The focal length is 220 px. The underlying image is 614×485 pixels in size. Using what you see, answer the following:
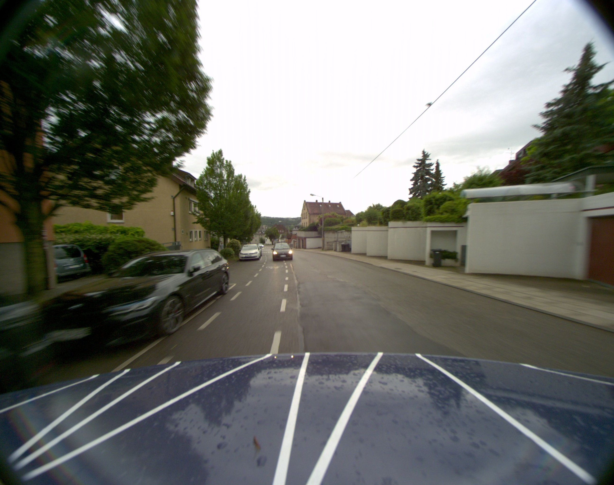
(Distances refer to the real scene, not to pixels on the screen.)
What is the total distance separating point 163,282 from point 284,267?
30.6ft

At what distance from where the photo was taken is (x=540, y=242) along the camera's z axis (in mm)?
7759

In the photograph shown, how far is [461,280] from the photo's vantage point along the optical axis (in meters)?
7.66

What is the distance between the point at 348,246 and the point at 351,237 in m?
1.21

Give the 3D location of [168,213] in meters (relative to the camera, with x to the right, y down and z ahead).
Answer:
(-11.49, -2.54, 17.70)

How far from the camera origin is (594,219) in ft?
22.9

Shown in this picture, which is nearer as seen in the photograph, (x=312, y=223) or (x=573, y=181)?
(x=573, y=181)

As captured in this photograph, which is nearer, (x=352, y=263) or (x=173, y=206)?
(x=352, y=263)

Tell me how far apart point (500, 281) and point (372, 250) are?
464 inches

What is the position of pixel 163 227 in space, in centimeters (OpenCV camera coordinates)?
(-1191, -142, 1769)

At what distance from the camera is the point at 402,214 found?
15.7 meters

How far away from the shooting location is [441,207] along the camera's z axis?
12.7 m

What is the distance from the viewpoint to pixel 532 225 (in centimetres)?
784

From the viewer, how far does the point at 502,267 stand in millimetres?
8319

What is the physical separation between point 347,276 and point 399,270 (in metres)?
2.82

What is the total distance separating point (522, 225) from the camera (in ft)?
26.1

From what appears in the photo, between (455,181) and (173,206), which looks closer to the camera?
(173,206)

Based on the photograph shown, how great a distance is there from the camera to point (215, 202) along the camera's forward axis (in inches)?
813

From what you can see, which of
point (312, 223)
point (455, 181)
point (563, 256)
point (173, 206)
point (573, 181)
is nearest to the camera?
point (563, 256)

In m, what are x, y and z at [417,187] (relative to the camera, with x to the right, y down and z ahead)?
(16.40, -8.66, 32.39)

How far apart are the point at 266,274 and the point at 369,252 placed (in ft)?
36.7

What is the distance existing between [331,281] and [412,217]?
32.0 ft

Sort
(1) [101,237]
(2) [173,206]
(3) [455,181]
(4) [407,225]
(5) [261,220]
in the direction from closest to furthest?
1. (1) [101,237]
2. (4) [407,225]
3. (2) [173,206]
4. (3) [455,181]
5. (5) [261,220]
